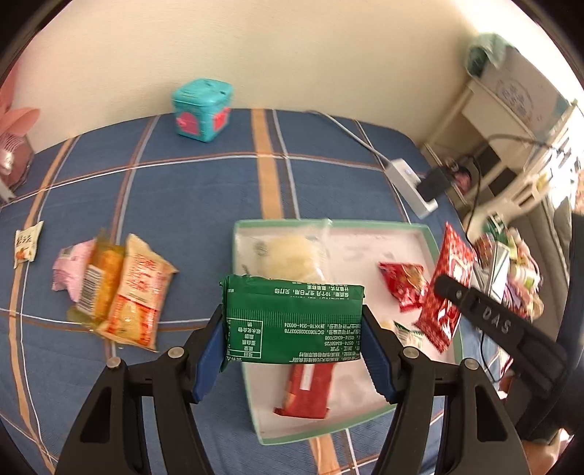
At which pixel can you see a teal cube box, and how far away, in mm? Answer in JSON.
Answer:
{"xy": [203, 108], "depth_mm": 253}

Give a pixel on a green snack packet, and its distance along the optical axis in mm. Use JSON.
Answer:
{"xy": [292, 320], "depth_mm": 99}

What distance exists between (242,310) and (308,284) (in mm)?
32

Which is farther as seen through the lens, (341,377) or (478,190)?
(478,190)

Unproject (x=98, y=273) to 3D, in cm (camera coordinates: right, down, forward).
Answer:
(-18.7, 2.2, 15.7)

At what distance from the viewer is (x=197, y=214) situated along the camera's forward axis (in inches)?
10.14

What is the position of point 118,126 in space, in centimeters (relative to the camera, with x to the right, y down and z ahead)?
(-34.1, -24.6, 29.3)

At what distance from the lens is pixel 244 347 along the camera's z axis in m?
0.09

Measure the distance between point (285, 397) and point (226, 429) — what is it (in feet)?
0.24

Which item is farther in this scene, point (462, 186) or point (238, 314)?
point (462, 186)

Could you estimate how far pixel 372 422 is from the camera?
198 millimetres

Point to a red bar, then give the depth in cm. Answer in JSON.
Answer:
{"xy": [310, 389], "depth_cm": 18.3}

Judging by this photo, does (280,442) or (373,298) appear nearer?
(280,442)

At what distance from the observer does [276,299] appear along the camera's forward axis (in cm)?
10.0

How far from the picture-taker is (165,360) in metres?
0.07

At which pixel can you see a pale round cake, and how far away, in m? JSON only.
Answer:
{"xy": [292, 256], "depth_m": 0.212}

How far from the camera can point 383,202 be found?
0.35 meters

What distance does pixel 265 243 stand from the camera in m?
0.21

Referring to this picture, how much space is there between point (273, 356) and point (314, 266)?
0.13 metres

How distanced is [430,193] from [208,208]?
0.35m

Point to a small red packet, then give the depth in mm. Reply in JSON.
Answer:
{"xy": [403, 283], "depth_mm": 250}

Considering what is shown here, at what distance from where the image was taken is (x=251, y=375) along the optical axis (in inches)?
7.84
